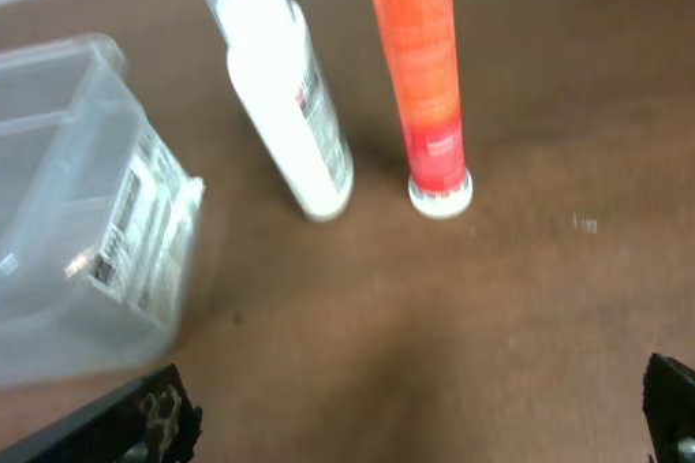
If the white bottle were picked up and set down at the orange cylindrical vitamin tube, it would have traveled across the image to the right.
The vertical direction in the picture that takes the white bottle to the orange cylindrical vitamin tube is up.
